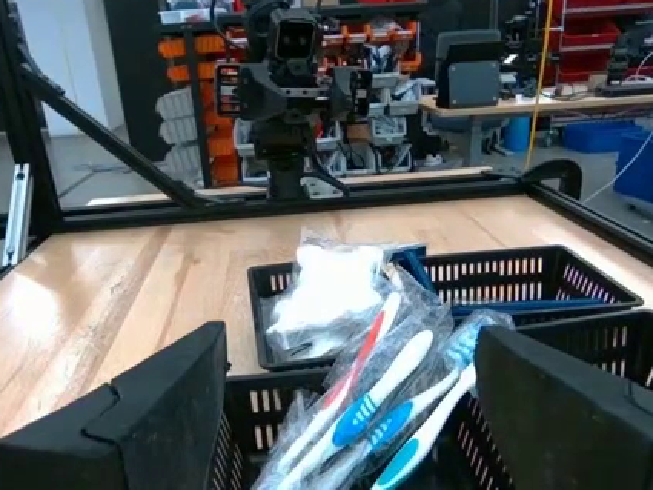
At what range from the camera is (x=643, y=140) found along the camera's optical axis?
308.9 centimetres

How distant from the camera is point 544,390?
80 millimetres

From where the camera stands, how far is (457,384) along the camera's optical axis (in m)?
0.270

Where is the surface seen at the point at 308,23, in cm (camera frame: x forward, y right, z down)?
(55.3, -2.1, -24.5)

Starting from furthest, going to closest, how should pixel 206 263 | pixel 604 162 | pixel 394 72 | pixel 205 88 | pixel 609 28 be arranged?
pixel 609 28, pixel 604 162, pixel 205 88, pixel 394 72, pixel 206 263

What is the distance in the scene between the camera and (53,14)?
14.735 feet

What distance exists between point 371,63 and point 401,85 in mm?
177

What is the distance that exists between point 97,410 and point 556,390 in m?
0.067

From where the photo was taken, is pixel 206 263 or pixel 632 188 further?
pixel 632 188

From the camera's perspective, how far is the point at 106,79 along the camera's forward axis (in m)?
4.729

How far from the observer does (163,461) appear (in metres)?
0.069

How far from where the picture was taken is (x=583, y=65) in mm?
3687

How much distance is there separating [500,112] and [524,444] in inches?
91.84

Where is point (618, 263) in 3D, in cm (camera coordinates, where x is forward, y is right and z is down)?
(54.0, 31.0, 2.0)

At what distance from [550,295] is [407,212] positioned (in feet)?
1.008

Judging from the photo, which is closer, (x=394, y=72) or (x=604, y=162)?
(x=394, y=72)

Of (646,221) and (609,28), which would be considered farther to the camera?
(609,28)

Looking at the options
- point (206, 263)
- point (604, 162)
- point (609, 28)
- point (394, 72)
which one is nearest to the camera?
point (206, 263)

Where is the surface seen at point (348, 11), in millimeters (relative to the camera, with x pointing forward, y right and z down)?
(2127, 89, -990)

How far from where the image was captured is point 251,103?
0.533 meters

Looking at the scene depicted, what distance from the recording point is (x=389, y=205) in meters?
0.761

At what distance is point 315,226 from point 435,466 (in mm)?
430

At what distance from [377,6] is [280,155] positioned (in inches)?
65.37
